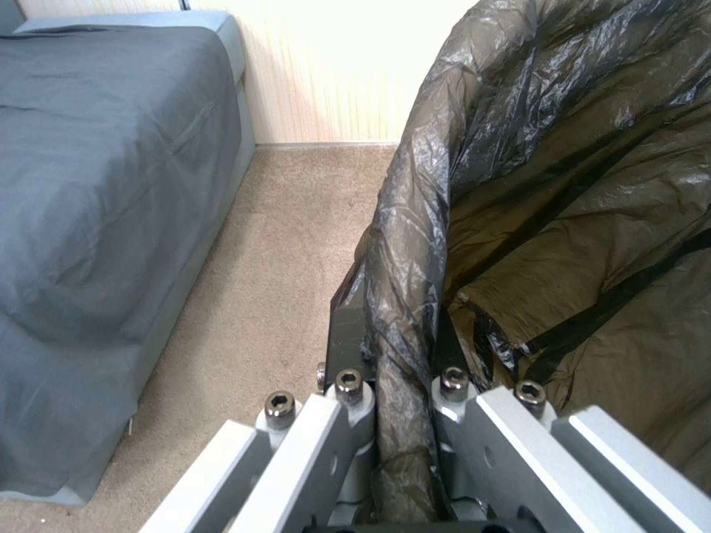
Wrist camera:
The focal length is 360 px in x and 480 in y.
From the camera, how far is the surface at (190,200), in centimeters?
~64.1 cm.
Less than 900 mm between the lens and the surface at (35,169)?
Yes.
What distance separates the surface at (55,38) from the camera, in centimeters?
~77.4 cm.
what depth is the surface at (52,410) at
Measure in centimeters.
~38.2 cm.
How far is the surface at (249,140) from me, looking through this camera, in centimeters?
~103.0 cm.
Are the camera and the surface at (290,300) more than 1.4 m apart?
No.
